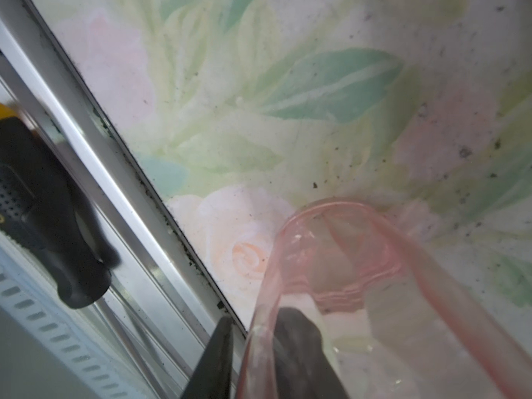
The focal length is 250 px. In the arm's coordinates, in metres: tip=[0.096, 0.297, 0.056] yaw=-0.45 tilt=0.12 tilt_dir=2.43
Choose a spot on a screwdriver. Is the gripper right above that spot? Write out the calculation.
Screwdriver: at (20, 200)
Spot straight below the gripper: (265, 249)
Offset right in the image ≈ -0.098 m
Offset up in the image ≈ 0.036 m
Image right, in the arm's axes = (cos(yaw), sin(yaw)) = (cos(-0.45), sin(-0.45)) = (0.900, -0.435)
Image up, in the arm's axes = (-sin(yaw), cos(yaw)) = (0.435, 0.900)
Move = offset right × image right + offset up × image up = -0.098 × (0.900, -0.435) + 0.036 × (0.435, 0.900) = (-0.073, 0.075) m
Target = tip + move = (0.096, 0.297) + (-0.073, 0.075) = (0.023, 0.372) m
Length of the move = √((-0.073)² + 0.075²) = 0.105 m
Lined up (within 0.02 m)? 0.105 ≥ 0.02, so no
